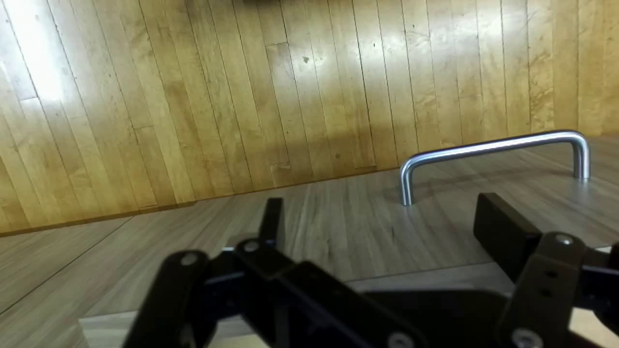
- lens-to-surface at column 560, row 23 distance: 850 millimetres
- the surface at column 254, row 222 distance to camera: 715 millimetres
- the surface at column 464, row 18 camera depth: 856 millimetres
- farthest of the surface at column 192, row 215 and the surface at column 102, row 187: the surface at column 102, row 187
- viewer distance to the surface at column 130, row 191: 1002 millimetres
